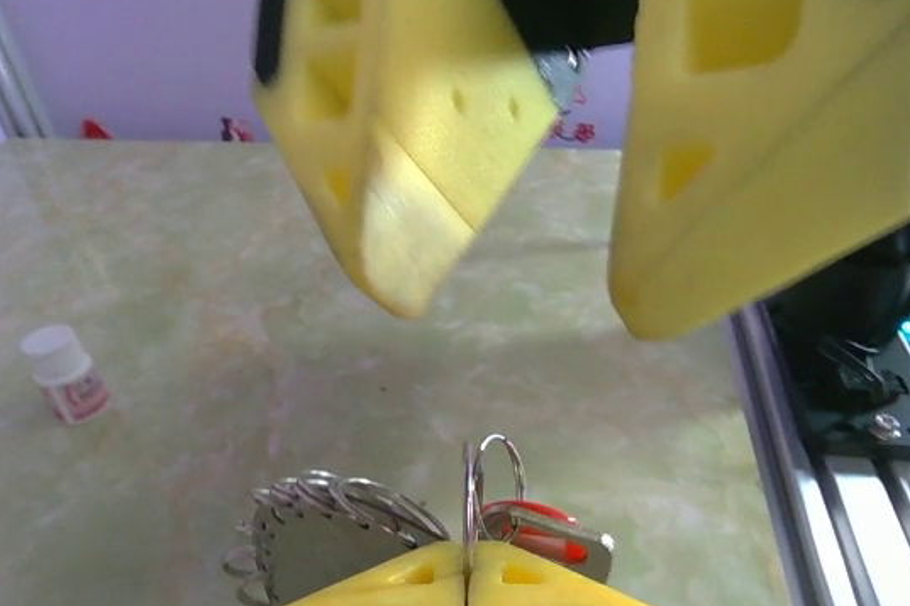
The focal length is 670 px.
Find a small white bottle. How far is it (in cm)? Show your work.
Location: (65, 374)
Edge pixels: (41, 329), (89, 419)
Span in the image = √((89 − 41)² + (419 − 329)²) = 102 px
True span ≈ 5.5 cm
Distance from the camera = focal length × true span ÷ span in the image = 670 × 5.5 ÷ 102 = 36.1 cm
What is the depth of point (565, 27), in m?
0.13
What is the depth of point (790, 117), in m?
0.06
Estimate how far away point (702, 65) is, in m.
0.07
